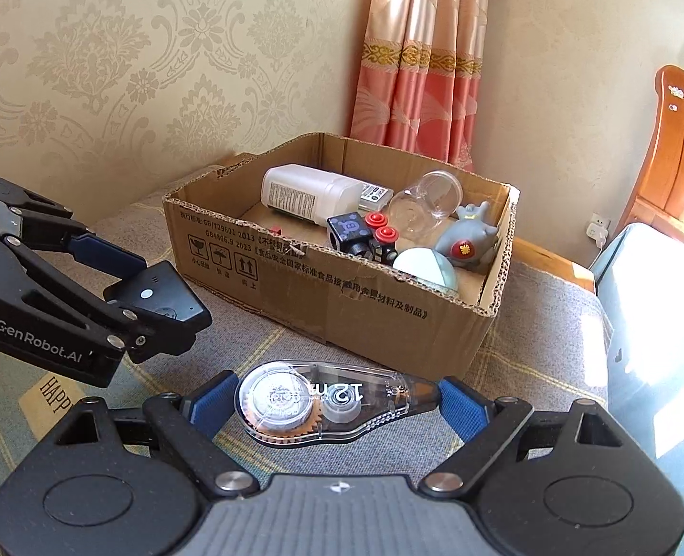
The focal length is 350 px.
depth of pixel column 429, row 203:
14.5 in
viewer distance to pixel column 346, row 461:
7.3 in
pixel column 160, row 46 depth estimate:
13.3 in
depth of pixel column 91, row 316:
4.1 in
